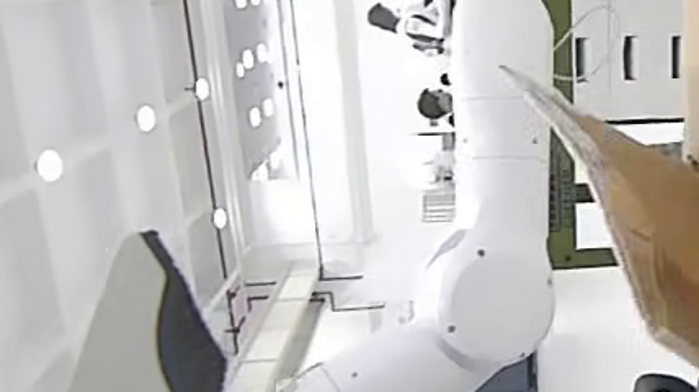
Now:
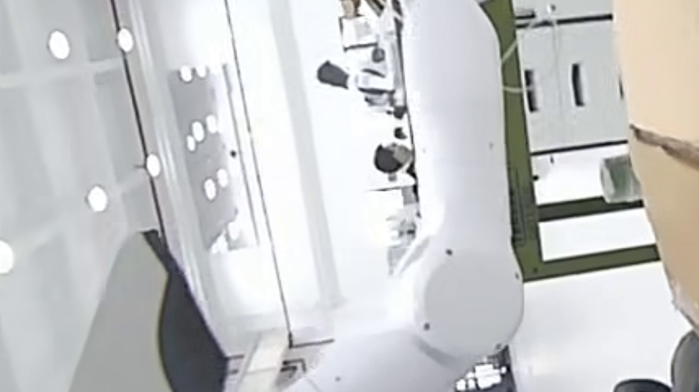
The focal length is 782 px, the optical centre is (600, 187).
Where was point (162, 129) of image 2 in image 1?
[213, 54]
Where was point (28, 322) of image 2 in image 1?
[71, 231]
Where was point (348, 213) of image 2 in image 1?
[388, 154]
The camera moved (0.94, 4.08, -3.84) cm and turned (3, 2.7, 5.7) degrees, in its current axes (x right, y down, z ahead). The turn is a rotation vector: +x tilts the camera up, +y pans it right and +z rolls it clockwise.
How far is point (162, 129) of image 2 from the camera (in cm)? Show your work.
Match in image 1: (213, 54)
Lens distortion: small
Corrected for the turn = (213, 54) rotated by (-3, -2.7, -5.7) degrees = (159, 134)
Parallax in y = 134 - 129 = 5 px, too small to triangulate
Depth ~ 687.7 cm
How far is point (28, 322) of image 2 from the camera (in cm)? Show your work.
Match in image 1: (71, 231)
Lens distortion: too large to triangulate
Depth ~ 566.4 cm
